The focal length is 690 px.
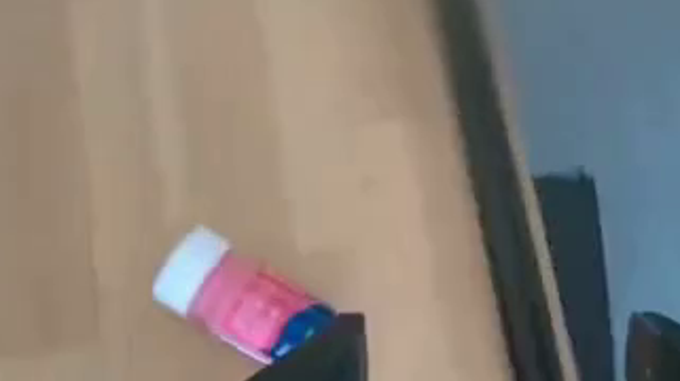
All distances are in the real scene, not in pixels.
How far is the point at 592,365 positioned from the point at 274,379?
0.304 metres

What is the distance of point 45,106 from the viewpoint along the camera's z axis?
341 millimetres

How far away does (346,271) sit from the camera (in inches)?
13.49

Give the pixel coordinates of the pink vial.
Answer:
(238,301)

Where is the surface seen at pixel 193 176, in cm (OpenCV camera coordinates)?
(-6.9, -0.6, 34.4)

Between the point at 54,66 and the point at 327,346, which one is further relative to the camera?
the point at 54,66

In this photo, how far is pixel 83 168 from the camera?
33.6 centimetres

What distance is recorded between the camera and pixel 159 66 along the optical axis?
35.7 centimetres

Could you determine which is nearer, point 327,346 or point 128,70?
point 327,346

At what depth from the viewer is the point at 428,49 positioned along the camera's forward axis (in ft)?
1.265

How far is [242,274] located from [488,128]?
156 millimetres

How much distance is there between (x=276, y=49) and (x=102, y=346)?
16.9 centimetres

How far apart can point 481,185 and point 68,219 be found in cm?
20.3

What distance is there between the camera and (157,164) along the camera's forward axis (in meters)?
0.343

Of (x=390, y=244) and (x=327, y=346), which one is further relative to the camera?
(x=390, y=244)

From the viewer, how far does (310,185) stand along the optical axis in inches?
13.88

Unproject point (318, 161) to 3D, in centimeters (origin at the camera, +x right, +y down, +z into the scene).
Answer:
(-1.0, -1.4, 35.6)

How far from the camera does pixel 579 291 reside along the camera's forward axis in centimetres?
35.1
